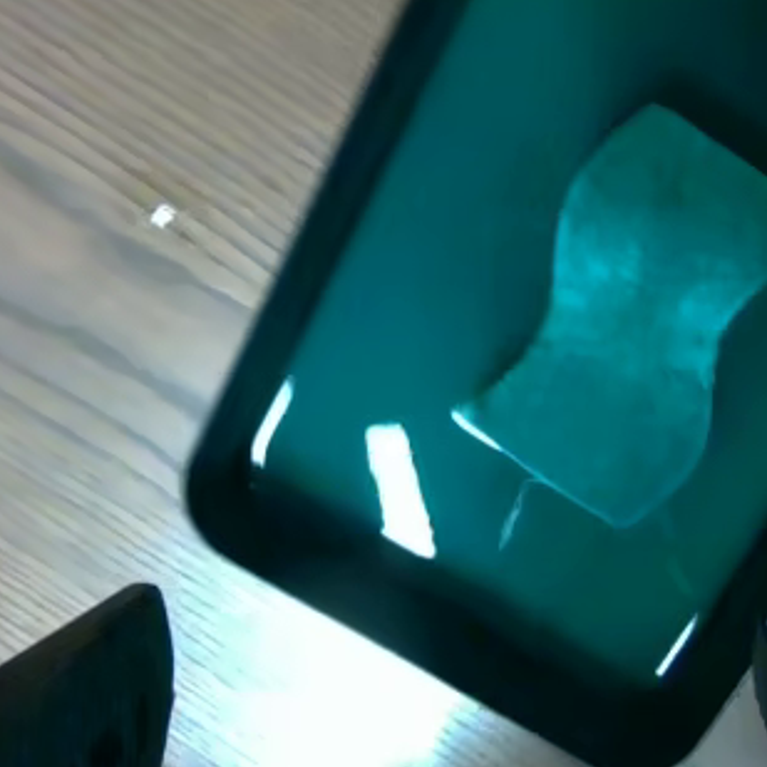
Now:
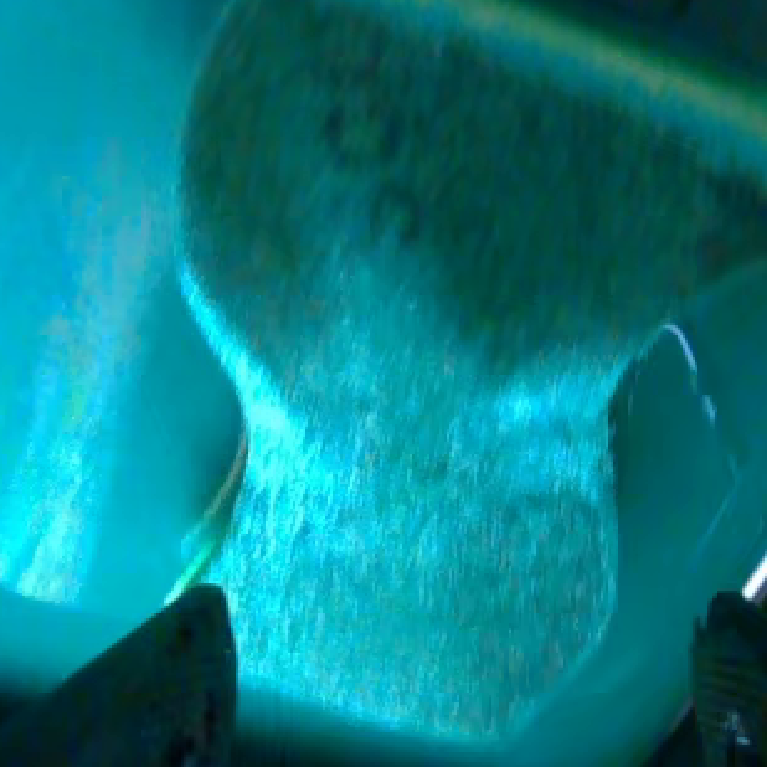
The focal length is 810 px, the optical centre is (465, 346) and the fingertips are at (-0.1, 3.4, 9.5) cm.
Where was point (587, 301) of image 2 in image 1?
[730, 260]
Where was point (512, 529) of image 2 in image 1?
[665, 383]
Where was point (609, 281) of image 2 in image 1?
[741, 253]
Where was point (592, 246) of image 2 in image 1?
[736, 235]
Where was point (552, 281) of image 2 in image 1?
[717, 246]
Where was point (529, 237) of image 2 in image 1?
[713, 224]
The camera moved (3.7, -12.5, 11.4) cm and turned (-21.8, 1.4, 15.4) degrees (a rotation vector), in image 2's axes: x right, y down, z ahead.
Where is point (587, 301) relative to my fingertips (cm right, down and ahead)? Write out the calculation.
Match in image 1: (730, 260)
Lens distortion: small
With the camera's turn undone = (730, 260) rotated by (21.8, -1.4, -15.4) degrees = (662, -155)
Parallax in y = -155 - 301 = -456 px
Pixels from centre = -155 - 346 = -501 px
Depth = (focal length × move down - pixels from centre × move ahead) / parallax = (810 × (-12.5) - (-501) × 11.4) / (-456) = (-10125 - (-5711.4)) / (-456) = -4413.6 / (-456) = 9.7 cm
Right of the camera = (x - centre x) × depth / focal length = (587 - 465) × 9.7 / 810 = 1.5 cm
Down from the camera = (y - centre y) × depth / focal length = (301 - 346) × 9.7 / 810 = -0.5 cm
Offset = (right, down, depth) - fingertips = (1.5, -0.5, 9.7) - (-0.1, 3.4, 9.5) = (1.6, -3.9, 0.2) cm
If I closed now, would that point be between the fingertips? no
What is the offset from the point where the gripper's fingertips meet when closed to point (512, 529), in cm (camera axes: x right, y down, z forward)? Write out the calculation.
Match in image 1: (665, 383)
Lens distortion: small
With the camera's turn undone = (665, 383) rotated by (21.8, -1.4, -15.4) degrees = (617, 11)
Parallax in y = 11 - 529 = -518 px
Pixels from centre = 11 - 346 = -335 px
Depth = (focal length × move down - pixels from centre × move ahead) / parallax = (810 × (-12.5) - (-335) × 11.4) / (-518) = (-10125 - (-3819)) / (-518) = -6306 / (-518) = 12.2 cm
Right of the camera = (x - centre x) × depth / focal length = (512 - 465) × 12.2 / 810 = 0.7 cm
Down from the camera = (y - centre y) × depth / focal length = (529 - 346) × 12.2 / 810 = 2.8 cm
Offset = (right, down, depth) - fingertips = (0.7, 2.8, 12.2) - (-0.1, 3.4, 9.5) = (0.8, -0.6, 2.7) cm
If I closed now, would that point be between the fingertips? no
